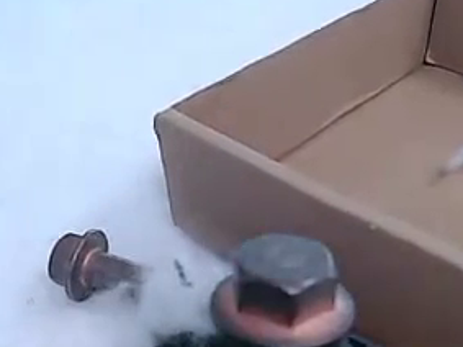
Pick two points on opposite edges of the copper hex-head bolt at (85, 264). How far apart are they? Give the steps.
Actual size ≈ 2.1 cm
Edges: (59, 240), (111, 287)
Size in the image = √((111 - 59)² + (287 - 240)²) = 70 px
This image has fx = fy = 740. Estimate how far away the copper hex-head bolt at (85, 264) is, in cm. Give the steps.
Depth = focal length · actual size / size in the image = 740 · 2.1 / 70 = 22.2 cm
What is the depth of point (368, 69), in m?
0.283
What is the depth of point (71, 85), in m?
0.330
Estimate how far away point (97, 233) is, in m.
0.219
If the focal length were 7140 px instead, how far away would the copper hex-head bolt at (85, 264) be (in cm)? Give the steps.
Depth = focal length · actual size / size in the image = 7140 · 2.1 / 70 = 214.2 cm
